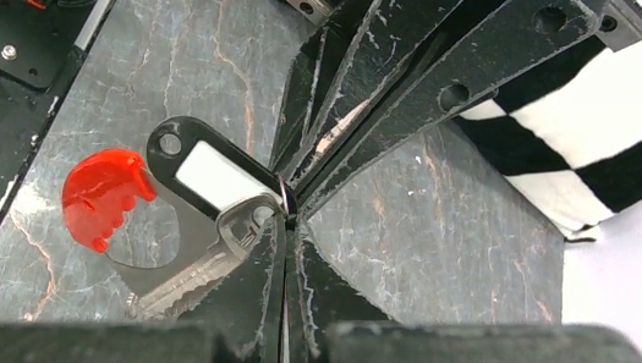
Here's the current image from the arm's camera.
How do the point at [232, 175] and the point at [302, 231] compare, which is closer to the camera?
the point at [302, 231]
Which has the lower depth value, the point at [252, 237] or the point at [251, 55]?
the point at [252, 237]
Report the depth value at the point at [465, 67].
14.9 centimeters
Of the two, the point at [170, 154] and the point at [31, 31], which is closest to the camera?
the point at [170, 154]
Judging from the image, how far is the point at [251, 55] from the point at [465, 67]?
40.2 centimeters
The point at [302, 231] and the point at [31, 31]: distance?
35.7 centimeters
